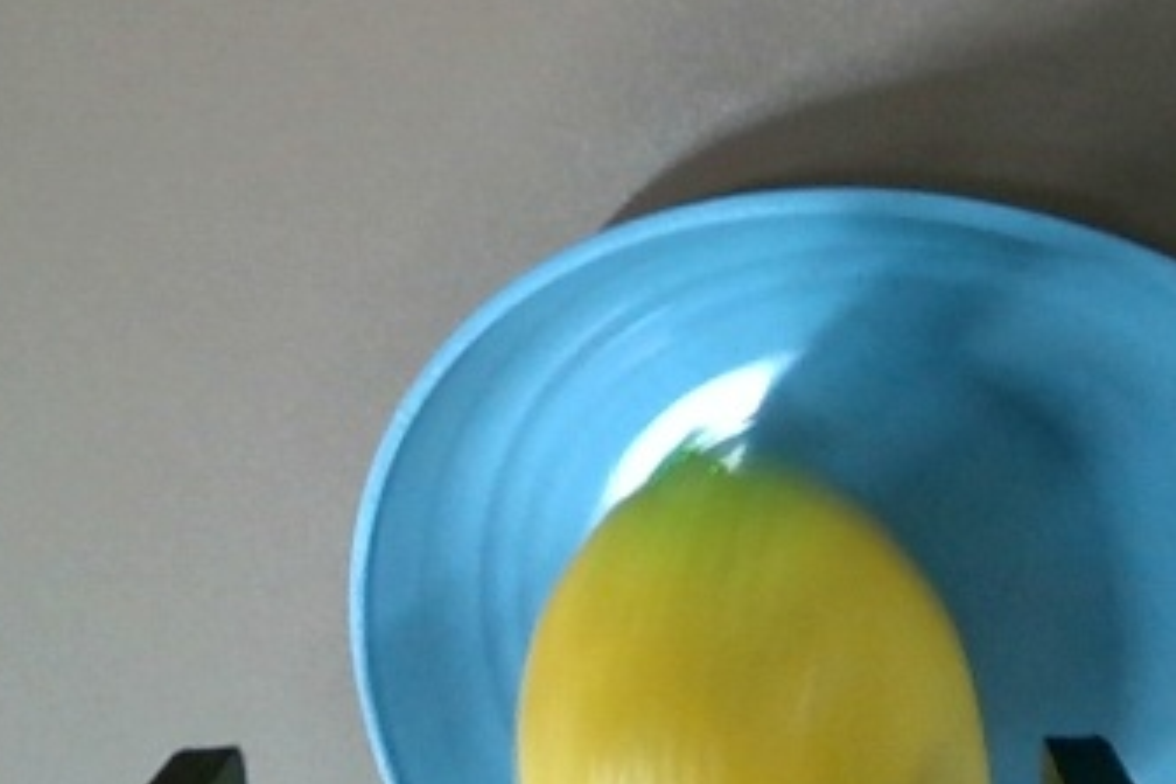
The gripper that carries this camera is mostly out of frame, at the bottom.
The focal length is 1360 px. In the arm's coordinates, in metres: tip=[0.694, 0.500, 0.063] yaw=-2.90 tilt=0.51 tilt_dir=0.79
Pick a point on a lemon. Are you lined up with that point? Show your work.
Lemon: pixel (750, 761)
Spot straight below the gripper: (651, 761)
Gap right in the image ≈ 0.012 m
Gap up in the image ≈ 0.002 m
Image right, in the arm's axes = (cos(yaw), sin(yaw)) = (cos(-2.90), sin(-2.90)) = (-0.971, -0.239)
Image up, in the arm's axes = (-sin(yaw), cos(yaw)) = (0.239, -0.971)
Move = gap right · image right + gap up · image up = 0.012 · (-0.971, -0.239) + 0.002 · (0.239, -0.971) = (-0.011, -0.005) m
New position = tip + move = (0.694, 0.500) + (-0.011, -0.005) = (0.683, 0.495) m
Distance to move = √((-0.011)² + (-0.005)²) = 0.012 m
Lined up (within 0.02 m)? 0.012 < 0.02, so yes
